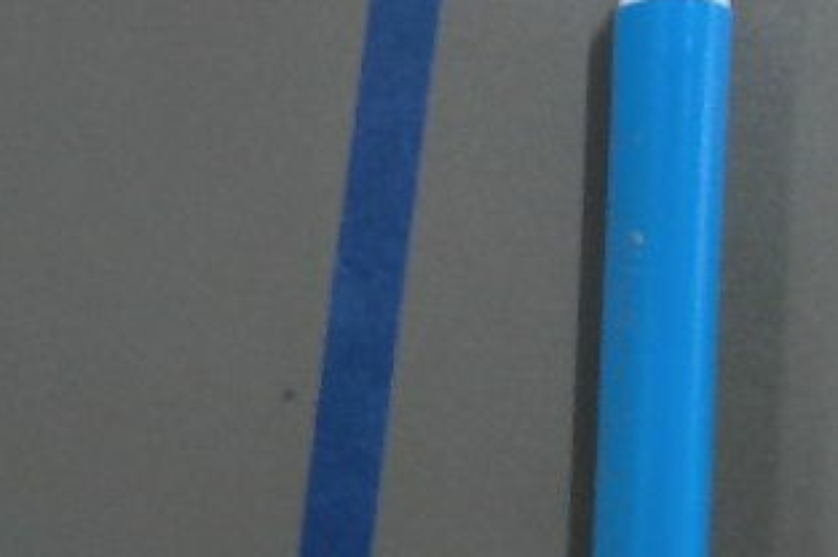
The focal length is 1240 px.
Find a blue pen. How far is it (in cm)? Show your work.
Position in the image: (673, 14)
Endpoints: (600, 428), (710, 433)
Apparent size = sqrt((710 - 600)**2 + (433 - 428)**2) = 110 px
True size ~ 1.4 cm
Distance = focal length * true size / apparent size = 1240 * 1.4 / 110 = 15.8 cm
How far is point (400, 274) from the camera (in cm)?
17.4
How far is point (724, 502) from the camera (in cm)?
17.4
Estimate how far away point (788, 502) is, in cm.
17.4
